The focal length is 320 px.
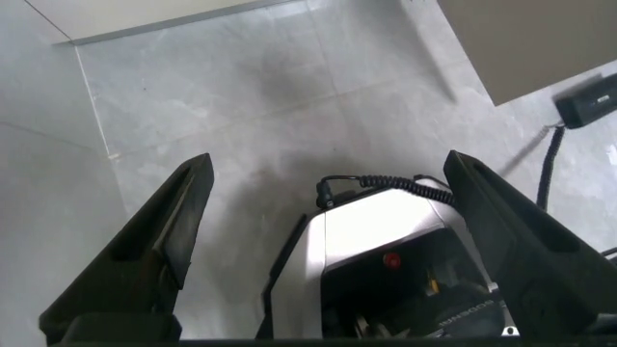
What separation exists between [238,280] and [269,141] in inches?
13.36

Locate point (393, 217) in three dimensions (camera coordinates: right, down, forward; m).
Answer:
(0.148, 0.067, 0.537)

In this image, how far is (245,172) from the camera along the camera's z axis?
745mm

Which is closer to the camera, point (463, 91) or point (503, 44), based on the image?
point (503, 44)

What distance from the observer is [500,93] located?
73.1cm

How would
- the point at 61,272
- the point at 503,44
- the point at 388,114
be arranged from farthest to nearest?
1. the point at 388,114
2. the point at 503,44
3. the point at 61,272

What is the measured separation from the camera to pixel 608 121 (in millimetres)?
935

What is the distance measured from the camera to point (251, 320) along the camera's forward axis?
0.72m

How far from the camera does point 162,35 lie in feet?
2.42

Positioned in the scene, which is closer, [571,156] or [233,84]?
[233,84]

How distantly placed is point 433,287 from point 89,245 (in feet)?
1.96

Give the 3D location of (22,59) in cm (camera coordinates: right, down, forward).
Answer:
(-45.7, -19.1, 49.4)

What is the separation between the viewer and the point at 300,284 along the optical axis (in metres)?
0.51

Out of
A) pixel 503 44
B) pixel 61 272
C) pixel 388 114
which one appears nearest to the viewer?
pixel 61 272

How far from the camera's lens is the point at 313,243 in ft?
1.68

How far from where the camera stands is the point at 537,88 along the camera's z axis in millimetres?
644

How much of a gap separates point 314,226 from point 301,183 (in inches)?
10.40

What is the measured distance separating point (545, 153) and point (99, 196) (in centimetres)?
114.6

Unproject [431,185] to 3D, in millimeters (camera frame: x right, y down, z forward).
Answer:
(218, 13, 549)

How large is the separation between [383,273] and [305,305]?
0.14 metres

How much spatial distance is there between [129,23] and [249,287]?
2.012 feet

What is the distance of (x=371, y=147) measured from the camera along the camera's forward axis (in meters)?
0.81

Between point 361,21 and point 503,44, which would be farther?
point 361,21
